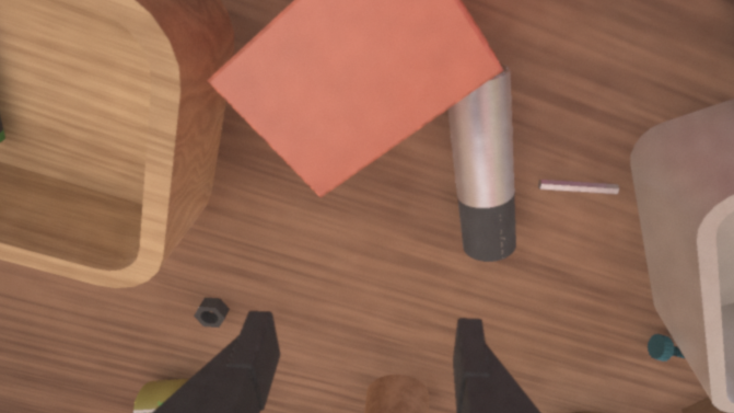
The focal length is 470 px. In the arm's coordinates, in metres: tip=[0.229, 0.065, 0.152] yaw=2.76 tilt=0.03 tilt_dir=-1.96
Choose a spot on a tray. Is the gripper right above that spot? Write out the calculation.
Tray: at (82, 111)
Going straight down, the gripper lands at: (384, 183)
Offset right in the picture: about -0.110 m
Offset up in the picture: about 0.028 m
Picture right, in the arm's axes = (cos(yaw), sin(yaw)) = (cos(2.76), sin(2.76)) = (-0.928, 0.372)
Picture up, in the arm's axes = (-sin(yaw), cos(yaw)) = (-0.372, -0.928)
Move = offset right * picture right + offset up * picture up = -0.110 * (-0.928, 0.372) + 0.028 * (-0.372, -0.928) = (0.092, -0.067) m
New position = tip + move = (0.229, 0.065) + (0.092, -0.067) = (0.321, -0.002) m
Distance to move = sqrt(0.092^2 + (-0.067)^2) = 0.114 m
Lined up (within 0.02 m)? 0.114 >= 0.02, so no
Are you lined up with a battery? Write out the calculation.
Battery: at (485, 169)
Going straight down, the gripper lands at: (384, 183)
Offset right in the picture: about 0.035 m
Offset up in the picture: about 0.018 m
Picture right, in the arm's axes = (cos(yaw), sin(yaw)) = (cos(2.76), sin(2.76)) = (-0.928, 0.372)
Picture up, in the arm's axes = (-sin(yaw), cos(yaw)) = (-0.372, -0.928)
Move = offset right * picture right + offset up * picture up = 0.035 * (-0.928, 0.372) + 0.018 * (-0.372, -0.928) = (-0.039, -0.004) m
New position = tip + move = (0.229, 0.065) + (-0.039, -0.004) = (0.190, 0.061) m
Distance to move = sqrt((-0.039)^2 + (-0.004)^2) = 0.039 m
Lined up (within 0.02 m)? 0.039 >= 0.02, so no
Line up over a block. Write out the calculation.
Block: at (358, 65)
Going straight down, the gripper lands at: (384, 183)
Offset right in the picture: about -0.005 m
Offset up in the picture: about 0.057 m
Picture right, in the arm's axes = (cos(yaw), sin(yaw)) = (cos(2.76), sin(2.76)) = (-0.928, 0.372)
Picture up, in the arm's axes = (-sin(yaw), cos(yaw)) = (-0.372, -0.928)
Move = offset right * picture right + offset up * picture up = -0.005 * (-0.928, 0.372) + 0.057 * (-0.372, -0.928) = (-0.017, -0.055) m
New position = tip + move = (0.229, 0.065) + (-0.017, -0.055) = (0.212, 0.010) m
Distance to move = sqrt((-0.017)^2 + (-0.055)^2) = 0.058 m
Lined up to begin with (within 0.02 m)? 0.058 >= 0.02, so no
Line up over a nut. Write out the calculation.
Nut: at (211, 317)
Going straight down, the gripper lands at: (384, 183)
Offset right in the picture: about -0.084 m
Offset up in the picture: about -0.073 m
Picture right, in the arm's axes = (cos(yaw), sin(yaw)) = (cos(2.76), sin(2.76)) = (-0.928, 0.372)
Picture up, in the arm's axes = (-sin(yaw), cos(yaw)) = (-0.372, -0.928)
Move = offset right * picture right + offset up * picture up = -0.084 * (-0.928, 0.372) + (-0.073) * (-0.372, -0.928) = (0.105, 0.036) m
New position = tip + move = (0.229, 0.065) + (0.105, 0.036) = (0.334, 0.101) m
Distance to move = sqrt(0.105^2 + 0.036^2) = 0.111 m
Lined up to begin with (within 0.02 m)? 0.111 >= 0.02, so no
